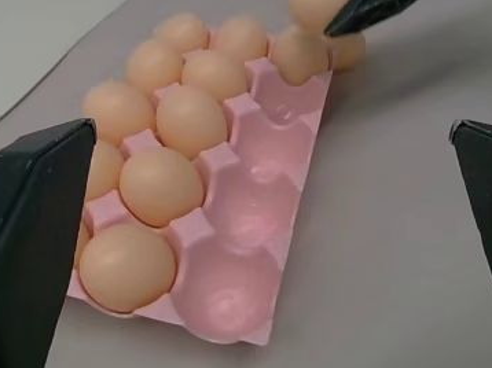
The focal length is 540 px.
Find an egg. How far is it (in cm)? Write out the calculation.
Pixel: (127, 262)
Endpoints: (83, 287), (168, 245)
Apparent size = sqrt((168 - 83)**2 + (287 - 245)**2) = 95 px
Actual size ~ 4.0 cm
Depth = focal length * actual size / apparent size = 540 * 4.0 / 95 = 22.7 cm
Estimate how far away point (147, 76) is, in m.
0.34
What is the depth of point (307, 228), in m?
0.29
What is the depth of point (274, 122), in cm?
32.1
